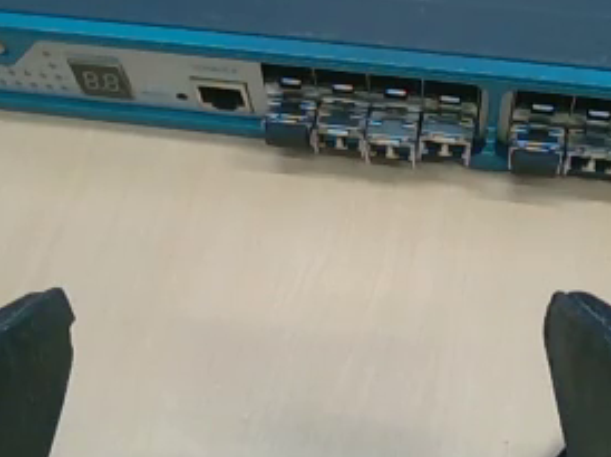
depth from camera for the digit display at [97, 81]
approx. 0.249 m
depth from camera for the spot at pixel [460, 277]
approx. 0.226 m
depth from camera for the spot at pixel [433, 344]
approx. 0.218 m
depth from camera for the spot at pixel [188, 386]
approx. 0.221 m
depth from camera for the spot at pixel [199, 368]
approx. 0.223 m
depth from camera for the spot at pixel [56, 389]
approx. 0.148 m
